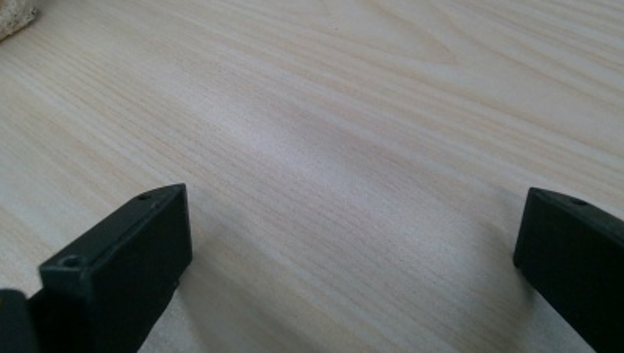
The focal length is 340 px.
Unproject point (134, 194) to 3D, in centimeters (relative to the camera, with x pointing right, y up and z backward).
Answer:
(-5.5, -0.6, -10.7)

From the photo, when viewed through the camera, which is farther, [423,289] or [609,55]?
[609,55]

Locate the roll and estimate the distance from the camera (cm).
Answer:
(3,10), 14.1 cm

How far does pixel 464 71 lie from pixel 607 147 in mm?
53

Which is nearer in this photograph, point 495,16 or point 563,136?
point 563,136

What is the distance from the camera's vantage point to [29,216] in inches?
4.16

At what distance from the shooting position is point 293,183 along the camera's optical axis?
108 millimetres

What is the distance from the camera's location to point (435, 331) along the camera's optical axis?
0.089m

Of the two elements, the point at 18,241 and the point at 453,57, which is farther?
the point at 453,57

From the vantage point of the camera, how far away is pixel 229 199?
107 millimetres

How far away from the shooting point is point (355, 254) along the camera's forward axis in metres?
0.098

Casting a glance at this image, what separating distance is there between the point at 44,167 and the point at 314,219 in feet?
0.296

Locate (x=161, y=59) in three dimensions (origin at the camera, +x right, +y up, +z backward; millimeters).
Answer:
(-58, 46, -133)

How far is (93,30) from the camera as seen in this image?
5.53 inches

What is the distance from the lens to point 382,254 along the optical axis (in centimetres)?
9.8

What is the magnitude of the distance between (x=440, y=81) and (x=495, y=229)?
0.187 ft

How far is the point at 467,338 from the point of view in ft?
0.289

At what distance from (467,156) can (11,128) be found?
0.156 meters
